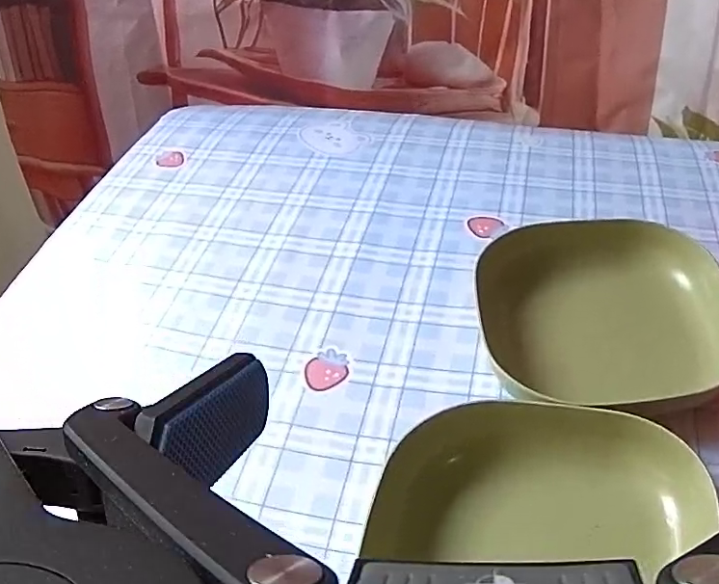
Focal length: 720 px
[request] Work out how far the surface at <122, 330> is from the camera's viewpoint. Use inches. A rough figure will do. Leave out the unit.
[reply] 18
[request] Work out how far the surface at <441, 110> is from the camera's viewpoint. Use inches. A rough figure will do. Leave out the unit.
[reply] 29
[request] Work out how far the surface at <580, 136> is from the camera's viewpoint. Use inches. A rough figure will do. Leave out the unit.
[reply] 24
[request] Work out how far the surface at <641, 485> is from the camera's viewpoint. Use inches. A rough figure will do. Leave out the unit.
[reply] 12
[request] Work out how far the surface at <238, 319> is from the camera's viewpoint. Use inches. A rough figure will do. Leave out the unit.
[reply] 18
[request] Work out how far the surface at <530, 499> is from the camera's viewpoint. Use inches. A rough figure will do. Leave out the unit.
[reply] 13
